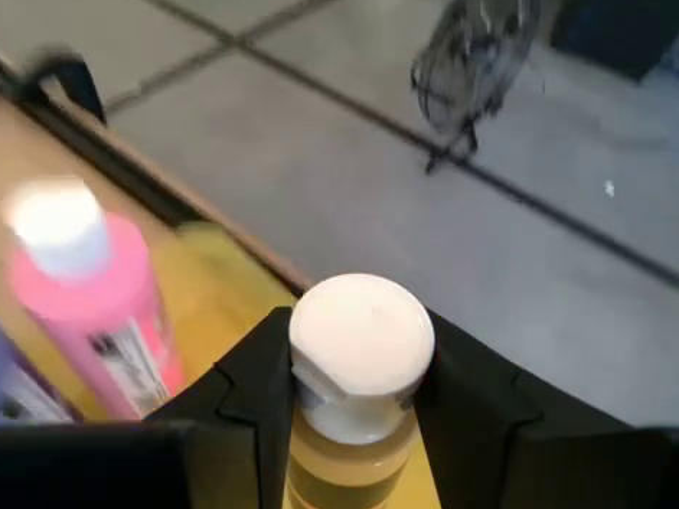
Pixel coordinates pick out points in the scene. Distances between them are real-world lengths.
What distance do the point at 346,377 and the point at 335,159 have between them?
159.6cm

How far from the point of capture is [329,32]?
6.985ft

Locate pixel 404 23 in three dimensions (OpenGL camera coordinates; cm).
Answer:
(30.9, 110.9, -225.3)

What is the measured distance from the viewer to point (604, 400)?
125.0 centimetres

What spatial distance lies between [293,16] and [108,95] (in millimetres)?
962

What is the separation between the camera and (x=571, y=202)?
1674 millimetres

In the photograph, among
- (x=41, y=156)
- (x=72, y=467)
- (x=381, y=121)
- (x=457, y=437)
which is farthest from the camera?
(x=381, y=121)

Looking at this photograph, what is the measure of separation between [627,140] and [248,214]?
154.9cm

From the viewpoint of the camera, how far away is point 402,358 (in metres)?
0.085

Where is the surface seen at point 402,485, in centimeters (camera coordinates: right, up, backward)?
(3.5, -13.0, -26.7)

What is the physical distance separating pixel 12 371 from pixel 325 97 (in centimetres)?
180.4

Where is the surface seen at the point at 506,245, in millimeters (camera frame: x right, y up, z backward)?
(526, 28, -1512)

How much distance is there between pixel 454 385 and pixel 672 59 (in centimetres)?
282.8

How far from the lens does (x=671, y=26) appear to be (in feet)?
6.529

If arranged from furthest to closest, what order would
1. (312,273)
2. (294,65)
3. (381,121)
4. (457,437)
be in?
(294,65) → (381,121) → (312,273) → (457,437)

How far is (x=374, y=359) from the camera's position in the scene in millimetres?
84

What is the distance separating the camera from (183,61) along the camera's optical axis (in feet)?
6.098

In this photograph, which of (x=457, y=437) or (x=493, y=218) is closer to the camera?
(x=457, y=437)

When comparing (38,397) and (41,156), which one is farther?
(41,156)

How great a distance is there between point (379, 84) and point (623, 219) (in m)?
1.033

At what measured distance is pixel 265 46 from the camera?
1.996 meters

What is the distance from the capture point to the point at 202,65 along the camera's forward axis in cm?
186.2
